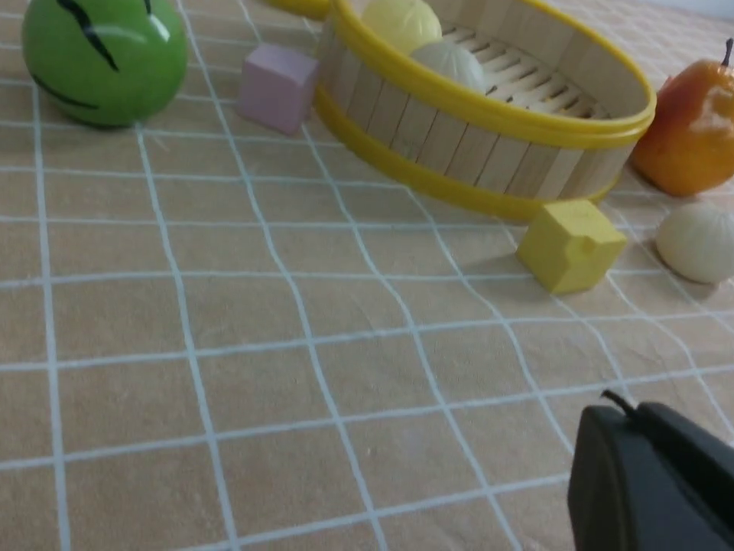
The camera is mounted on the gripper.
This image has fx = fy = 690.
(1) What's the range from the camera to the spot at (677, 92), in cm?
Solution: 45.8 cm
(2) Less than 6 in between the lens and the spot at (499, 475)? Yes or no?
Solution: No
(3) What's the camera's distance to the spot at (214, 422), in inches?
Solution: 9.5 in
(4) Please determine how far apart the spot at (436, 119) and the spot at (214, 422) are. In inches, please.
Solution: 8.1 in
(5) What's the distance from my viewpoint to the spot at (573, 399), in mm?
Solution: 305 mm
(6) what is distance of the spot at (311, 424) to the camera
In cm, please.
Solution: 25.4 cm
